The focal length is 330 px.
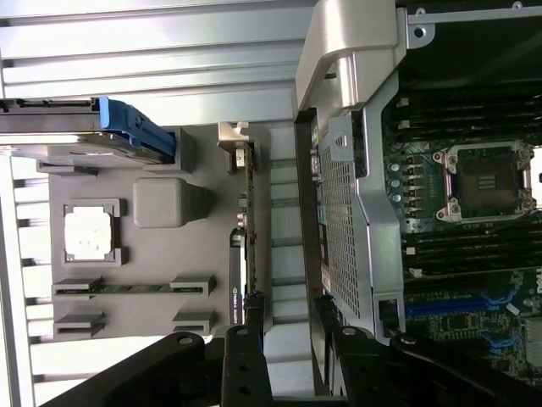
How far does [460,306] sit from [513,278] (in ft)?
0.203

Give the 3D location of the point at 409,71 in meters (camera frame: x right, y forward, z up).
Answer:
(0.115, 0.273, 0.112)

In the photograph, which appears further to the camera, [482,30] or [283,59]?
[283,59]

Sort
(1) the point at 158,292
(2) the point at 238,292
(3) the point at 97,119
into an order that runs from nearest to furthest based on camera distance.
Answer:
(3) the point at 97,119
(2) the point at 238,292
(1) the point at 158,292

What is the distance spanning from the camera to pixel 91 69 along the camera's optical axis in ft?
1.094

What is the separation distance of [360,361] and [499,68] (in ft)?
0.923

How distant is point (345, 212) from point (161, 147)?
5.82 inches

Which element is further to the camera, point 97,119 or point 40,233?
point 40,233

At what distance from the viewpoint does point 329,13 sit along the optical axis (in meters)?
0.169

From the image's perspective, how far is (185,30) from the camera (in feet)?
1.090

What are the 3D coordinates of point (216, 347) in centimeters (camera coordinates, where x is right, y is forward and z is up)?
(-1.7, 10.4, -4.4)

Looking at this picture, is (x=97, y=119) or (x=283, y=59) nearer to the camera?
(x=97, y=119)

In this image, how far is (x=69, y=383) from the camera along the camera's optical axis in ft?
1.120

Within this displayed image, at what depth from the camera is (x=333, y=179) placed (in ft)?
0.785

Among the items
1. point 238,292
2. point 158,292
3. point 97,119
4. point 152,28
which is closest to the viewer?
point 97,119

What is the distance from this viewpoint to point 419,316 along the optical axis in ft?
1.054

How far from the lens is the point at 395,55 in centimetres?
16.9

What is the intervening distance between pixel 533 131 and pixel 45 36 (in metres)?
0.490

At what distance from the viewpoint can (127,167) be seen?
31.9 centimetres

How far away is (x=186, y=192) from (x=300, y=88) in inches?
4.85

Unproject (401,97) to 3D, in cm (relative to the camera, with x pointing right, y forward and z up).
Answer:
(12.2, 30.6, 10.1)

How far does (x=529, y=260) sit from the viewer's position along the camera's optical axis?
0.316 m

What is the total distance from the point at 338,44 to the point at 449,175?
208 millimetres
